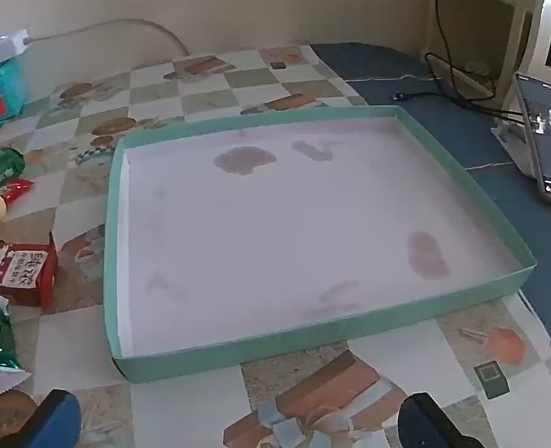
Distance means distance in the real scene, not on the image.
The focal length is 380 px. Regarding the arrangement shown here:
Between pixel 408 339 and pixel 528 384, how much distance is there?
0.312 ft

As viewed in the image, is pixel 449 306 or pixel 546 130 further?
pixel 546 130

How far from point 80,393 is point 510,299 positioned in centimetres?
30.9

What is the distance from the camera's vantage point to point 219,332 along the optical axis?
0.740 feet

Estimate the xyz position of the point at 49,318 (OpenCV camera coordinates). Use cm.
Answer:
(-15.7, 6.2, 22.8)

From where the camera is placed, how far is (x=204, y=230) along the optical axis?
0.944ft

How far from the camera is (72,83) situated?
54.2 centimetres

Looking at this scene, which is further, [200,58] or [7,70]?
[200,58]

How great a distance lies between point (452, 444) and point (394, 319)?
0.155m

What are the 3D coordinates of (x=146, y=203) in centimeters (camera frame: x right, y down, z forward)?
(-10.8, -1.9, 31.1)

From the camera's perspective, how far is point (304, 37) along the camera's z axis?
62.9 cm

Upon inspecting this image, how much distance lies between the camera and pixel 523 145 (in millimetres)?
409

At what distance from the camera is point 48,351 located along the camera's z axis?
209 mm

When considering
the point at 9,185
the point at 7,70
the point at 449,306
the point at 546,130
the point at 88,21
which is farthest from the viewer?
the point at 88,21

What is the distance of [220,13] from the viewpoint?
560 millimetres

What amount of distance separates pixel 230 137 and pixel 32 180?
214 millimetres

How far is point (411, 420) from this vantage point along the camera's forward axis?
0.294ft

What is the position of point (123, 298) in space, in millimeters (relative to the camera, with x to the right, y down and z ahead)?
(-101, 48, 237)

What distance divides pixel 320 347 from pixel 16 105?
55.8 centimetres

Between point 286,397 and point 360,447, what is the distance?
0.051 meters

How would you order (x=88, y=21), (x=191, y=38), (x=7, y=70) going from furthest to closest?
(x=191, y=38)
(x=88, y=21)
(x=7, y=70)

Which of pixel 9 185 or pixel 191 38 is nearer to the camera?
pixel 9 185

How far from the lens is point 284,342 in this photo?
8.07 inches
